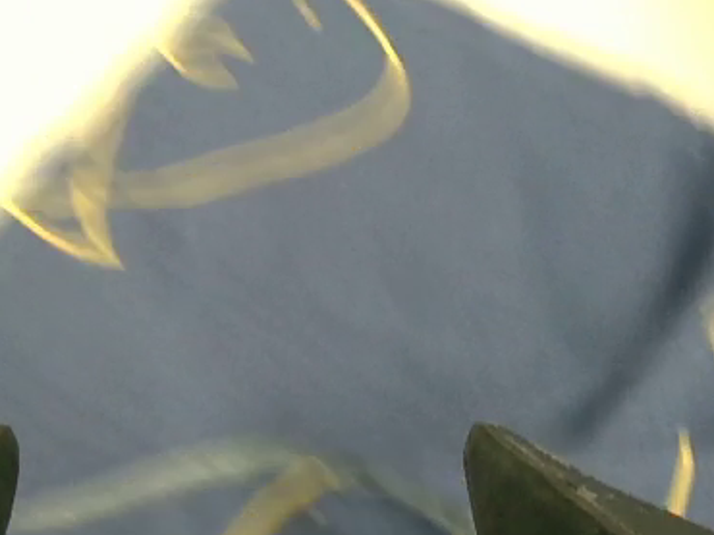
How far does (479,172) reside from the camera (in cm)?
35.6

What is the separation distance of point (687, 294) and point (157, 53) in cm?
25.3

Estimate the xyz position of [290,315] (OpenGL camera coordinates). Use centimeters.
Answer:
(-2.6, -1.9, -29.2)

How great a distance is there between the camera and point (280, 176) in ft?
1.087

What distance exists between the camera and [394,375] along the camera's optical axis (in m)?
0.287

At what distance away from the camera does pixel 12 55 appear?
343mm

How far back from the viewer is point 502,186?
0.354 metres

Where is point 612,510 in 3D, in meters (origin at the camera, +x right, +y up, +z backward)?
(0.034, -0.033, -0.104)

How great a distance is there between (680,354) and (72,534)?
0.217m

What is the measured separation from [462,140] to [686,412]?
158 mm

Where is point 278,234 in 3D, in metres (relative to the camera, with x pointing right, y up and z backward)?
(-0.033, 0.013, -0.314)

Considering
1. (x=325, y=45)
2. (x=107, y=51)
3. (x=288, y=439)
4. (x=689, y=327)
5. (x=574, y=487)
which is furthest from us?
(x=325, y=45)

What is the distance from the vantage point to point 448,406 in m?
0.285

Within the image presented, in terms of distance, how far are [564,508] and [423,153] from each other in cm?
26.2

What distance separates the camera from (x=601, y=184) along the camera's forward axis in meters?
0.367

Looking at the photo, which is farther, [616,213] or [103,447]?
[616,213]

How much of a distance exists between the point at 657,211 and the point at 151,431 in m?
0.248

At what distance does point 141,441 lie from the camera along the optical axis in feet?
0.815

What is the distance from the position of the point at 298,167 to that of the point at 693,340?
17.0 cm

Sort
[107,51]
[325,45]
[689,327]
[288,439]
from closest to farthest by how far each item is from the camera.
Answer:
[288,439] < [689,327] < [107,51] < [325,45]

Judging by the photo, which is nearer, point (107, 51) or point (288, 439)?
point (288, 439)

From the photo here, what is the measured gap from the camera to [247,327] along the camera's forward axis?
0.935 feet

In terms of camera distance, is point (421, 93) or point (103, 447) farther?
point (421, 93)
